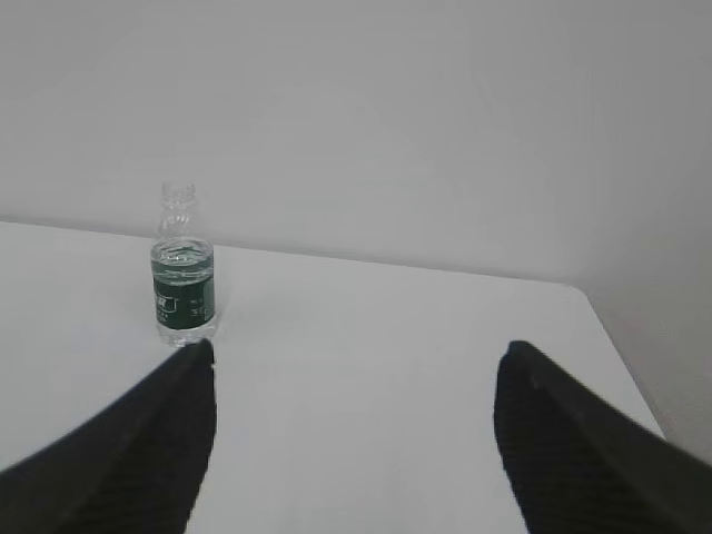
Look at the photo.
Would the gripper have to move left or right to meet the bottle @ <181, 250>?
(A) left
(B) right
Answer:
A
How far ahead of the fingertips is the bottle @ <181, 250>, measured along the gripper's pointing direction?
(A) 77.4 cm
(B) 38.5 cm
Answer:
B
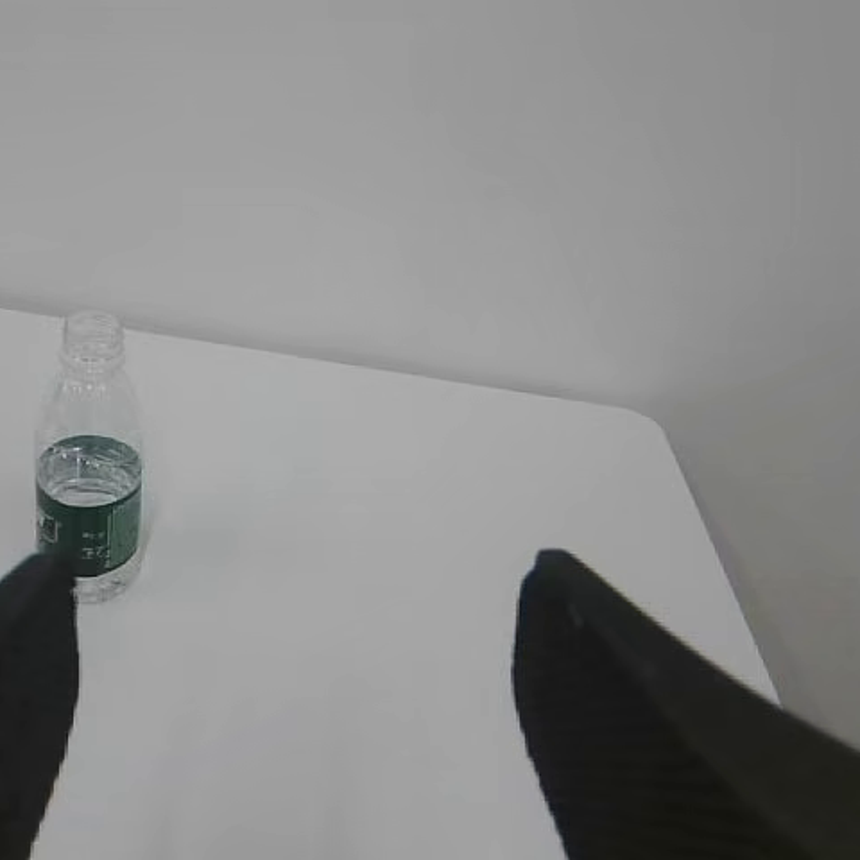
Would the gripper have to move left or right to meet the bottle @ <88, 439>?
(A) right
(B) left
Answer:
B
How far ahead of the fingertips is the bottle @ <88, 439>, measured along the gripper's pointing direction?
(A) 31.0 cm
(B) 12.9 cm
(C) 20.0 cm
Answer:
A
